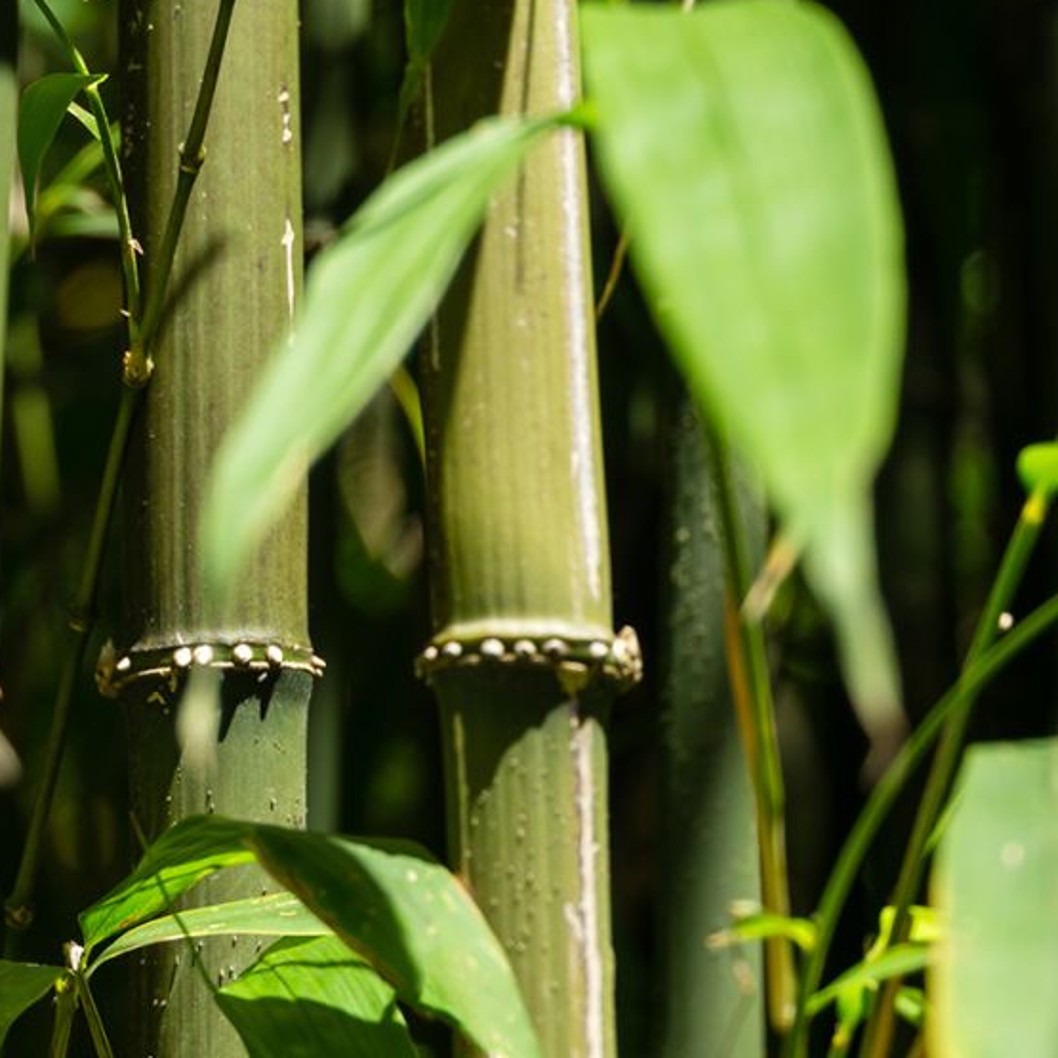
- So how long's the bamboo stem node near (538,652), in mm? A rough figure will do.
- My estimate is 45 mm.
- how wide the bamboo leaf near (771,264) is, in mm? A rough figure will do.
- Around 41 mm, I'd say.
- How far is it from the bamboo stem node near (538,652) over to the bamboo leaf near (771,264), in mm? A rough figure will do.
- Around 208 mm, point to point.
